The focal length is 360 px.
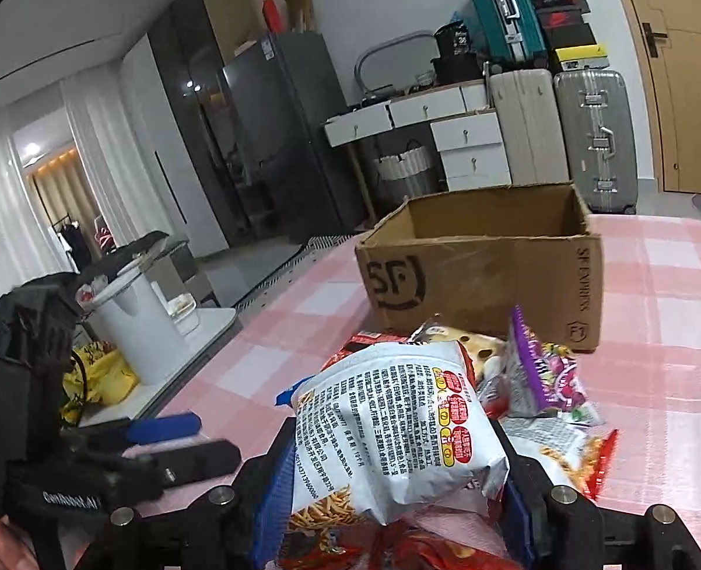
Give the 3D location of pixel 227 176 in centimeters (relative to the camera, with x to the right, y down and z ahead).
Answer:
(-120.0, -107.1, 322.9)

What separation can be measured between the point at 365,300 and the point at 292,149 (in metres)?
2.400

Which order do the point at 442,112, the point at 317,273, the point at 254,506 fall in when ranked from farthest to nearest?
the point at 442,112, the point at 317,273, the point at 254,506

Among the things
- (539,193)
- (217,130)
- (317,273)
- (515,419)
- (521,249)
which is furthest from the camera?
(217,130)

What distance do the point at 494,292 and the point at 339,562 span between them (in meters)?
0.236

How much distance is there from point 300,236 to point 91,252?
2841 millimetres

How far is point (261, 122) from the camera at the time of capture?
260.2cm

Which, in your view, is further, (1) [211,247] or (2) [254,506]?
(1) [211,247]

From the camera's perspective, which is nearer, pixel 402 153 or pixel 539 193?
pixel 539 193

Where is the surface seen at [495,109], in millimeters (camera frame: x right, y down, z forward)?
(760, -1006, 1707)

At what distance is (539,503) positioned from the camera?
66 mm

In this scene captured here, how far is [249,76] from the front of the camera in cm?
242.1

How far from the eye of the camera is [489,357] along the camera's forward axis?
241 mm

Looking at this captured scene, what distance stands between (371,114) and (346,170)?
0.599 metres

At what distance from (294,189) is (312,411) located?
2825mm

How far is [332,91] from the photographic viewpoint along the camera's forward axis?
2611mm

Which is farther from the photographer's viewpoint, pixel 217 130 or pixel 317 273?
pixel 217 130

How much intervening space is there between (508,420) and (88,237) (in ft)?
15.637

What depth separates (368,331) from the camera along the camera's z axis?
1.258 feet

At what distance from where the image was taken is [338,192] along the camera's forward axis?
8.623ft

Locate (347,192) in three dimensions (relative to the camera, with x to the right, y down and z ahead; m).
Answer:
(-0.029, -0.709, 2.682)

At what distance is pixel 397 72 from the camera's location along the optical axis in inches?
92.67

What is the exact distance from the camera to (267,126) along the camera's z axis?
8.521ft
